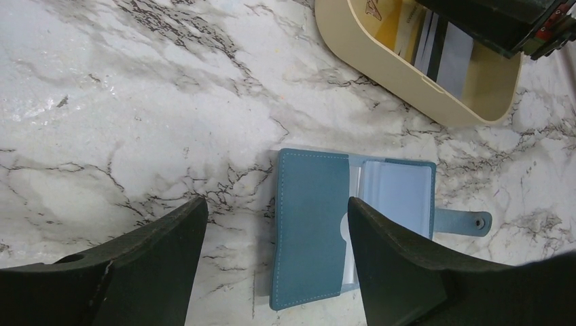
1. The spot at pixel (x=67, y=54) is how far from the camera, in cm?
14.9 cm.
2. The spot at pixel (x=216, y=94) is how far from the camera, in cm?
18.2 cm.
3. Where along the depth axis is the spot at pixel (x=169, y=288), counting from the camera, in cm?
10.0 cm.
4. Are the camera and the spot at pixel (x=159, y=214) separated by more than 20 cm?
No.
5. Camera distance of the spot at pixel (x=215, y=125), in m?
0.182 m.
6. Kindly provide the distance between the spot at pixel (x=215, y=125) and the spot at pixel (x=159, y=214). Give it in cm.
6.2 cm.
